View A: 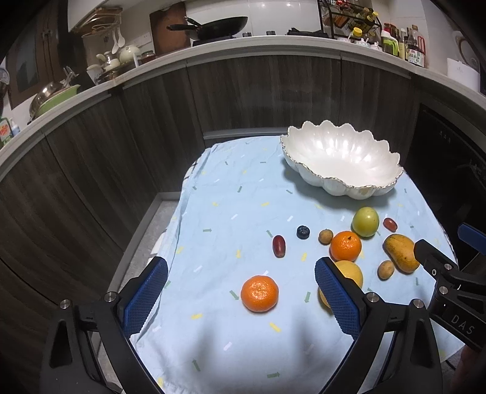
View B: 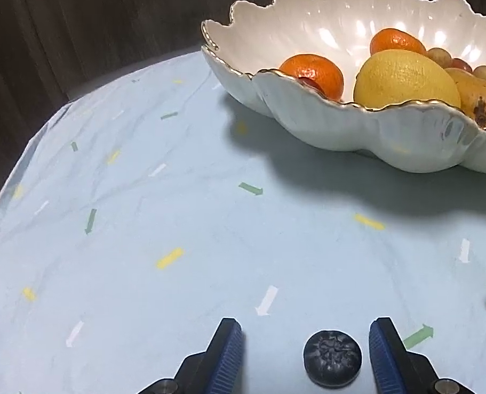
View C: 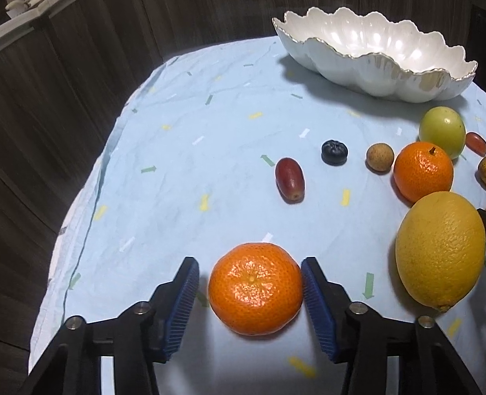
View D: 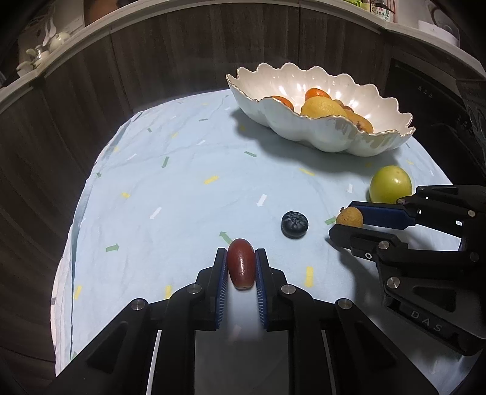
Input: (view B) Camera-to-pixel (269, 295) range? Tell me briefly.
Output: The depth is 13.4 centimetres.
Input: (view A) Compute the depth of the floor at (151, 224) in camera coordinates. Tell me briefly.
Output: 101.8 centimetres.
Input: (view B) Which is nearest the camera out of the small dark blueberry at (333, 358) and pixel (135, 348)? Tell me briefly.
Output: The small dark blueberry at (333, 358) is nearer.
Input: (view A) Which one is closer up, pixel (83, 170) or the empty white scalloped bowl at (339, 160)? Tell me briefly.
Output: The empty white scalloped bowl at (339, 160) sits closer.
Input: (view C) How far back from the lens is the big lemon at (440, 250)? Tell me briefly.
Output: Somewhere near 7.6 centimetres.
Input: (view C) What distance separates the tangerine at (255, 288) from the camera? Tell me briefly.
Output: It's roughly 9.6 centimetres from the lens.
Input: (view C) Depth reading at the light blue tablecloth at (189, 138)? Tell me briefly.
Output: Roughly 22.1 centimetres.
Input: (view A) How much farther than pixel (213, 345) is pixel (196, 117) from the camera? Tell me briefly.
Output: Pixel (196, 117) is 54.5 centimetres farther back.
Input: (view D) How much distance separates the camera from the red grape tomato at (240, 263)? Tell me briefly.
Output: It's about 11.0 centimetres away.
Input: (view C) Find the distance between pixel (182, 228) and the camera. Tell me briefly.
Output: The camera is 15.8 centimetres from pixel (182, 228).
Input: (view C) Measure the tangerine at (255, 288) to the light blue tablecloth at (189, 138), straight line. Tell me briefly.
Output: About 16.6 centimetres apart.
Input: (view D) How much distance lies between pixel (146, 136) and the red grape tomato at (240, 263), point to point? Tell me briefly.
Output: Somewhere around 24.4 centimetres.
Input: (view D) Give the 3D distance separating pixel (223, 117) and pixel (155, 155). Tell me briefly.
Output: roughly 12.6 centimetres
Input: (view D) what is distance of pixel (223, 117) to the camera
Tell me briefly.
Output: Depth: 27.1 centimetres.
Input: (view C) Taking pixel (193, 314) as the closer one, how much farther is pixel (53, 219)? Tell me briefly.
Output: 48.0 centimetres more distance.
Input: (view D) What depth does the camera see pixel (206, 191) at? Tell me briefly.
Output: Approximately 17.1 centimetres.
